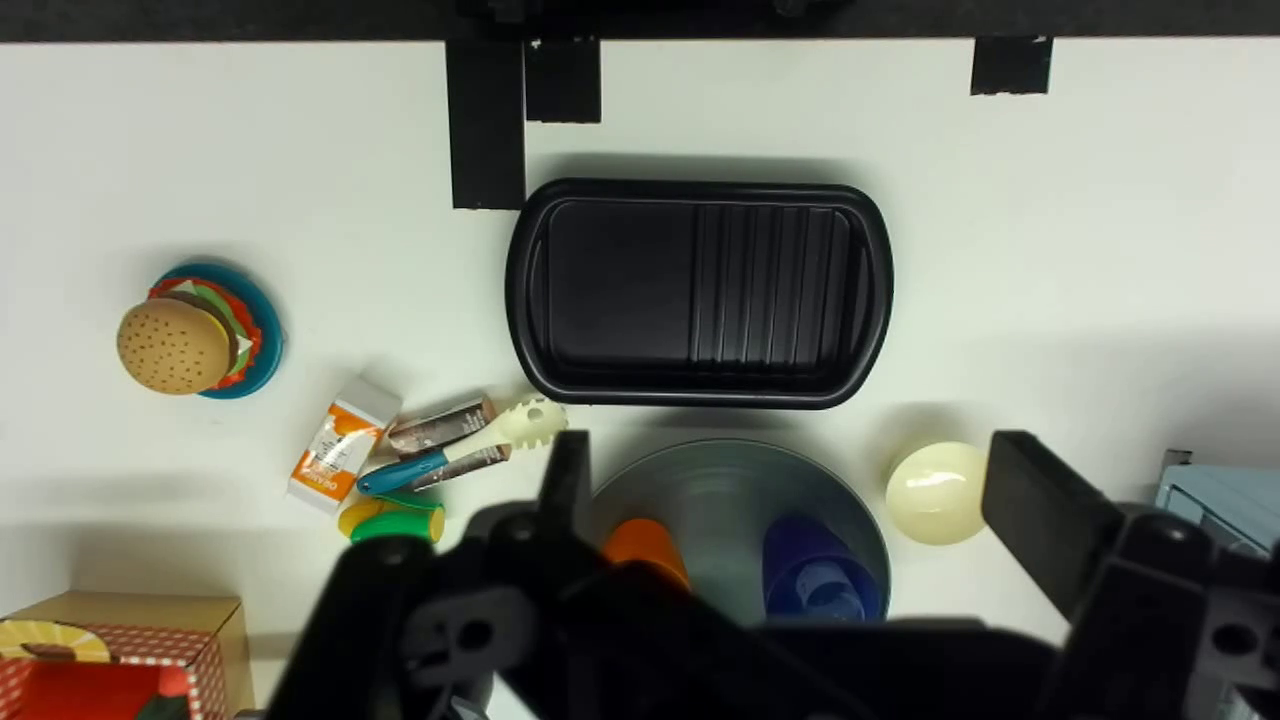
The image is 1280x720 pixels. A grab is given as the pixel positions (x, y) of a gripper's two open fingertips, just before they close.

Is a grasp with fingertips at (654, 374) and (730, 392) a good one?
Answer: No

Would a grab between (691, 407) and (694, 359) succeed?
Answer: Yes

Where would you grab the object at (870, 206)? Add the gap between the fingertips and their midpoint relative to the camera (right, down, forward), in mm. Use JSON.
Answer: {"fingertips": [[668, 421], [723, 344]], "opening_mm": 70, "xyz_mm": [37, 16, 529]}

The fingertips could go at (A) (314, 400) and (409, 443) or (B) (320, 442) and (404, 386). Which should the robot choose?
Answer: A

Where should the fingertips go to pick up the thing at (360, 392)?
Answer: [[310, 422], [386, 461]]

